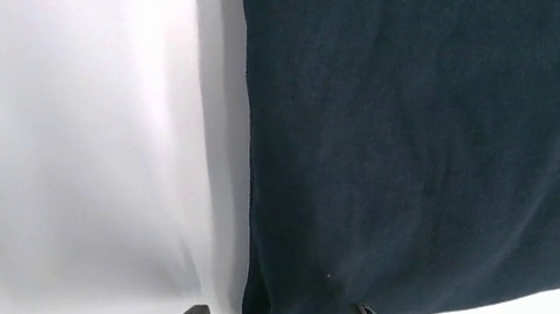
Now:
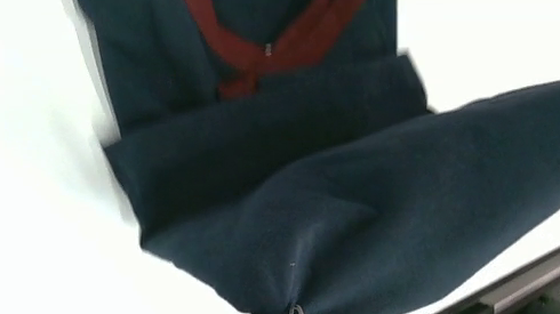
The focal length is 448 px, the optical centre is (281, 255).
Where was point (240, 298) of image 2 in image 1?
moved
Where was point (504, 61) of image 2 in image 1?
out of view
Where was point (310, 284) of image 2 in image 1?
moved
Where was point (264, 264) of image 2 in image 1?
moved
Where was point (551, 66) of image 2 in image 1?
out of view
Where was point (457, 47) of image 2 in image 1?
out of view
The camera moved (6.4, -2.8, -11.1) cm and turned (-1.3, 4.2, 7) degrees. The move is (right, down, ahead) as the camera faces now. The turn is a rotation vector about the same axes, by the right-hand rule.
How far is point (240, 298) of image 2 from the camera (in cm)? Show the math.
Match in image 1: it moved, so can't triangulate
Estimated depth: about 14.0 cm
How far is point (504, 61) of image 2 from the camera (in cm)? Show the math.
Match in image 1: out of view, so can't triangulate
Estimated depth: about 38.3 cm
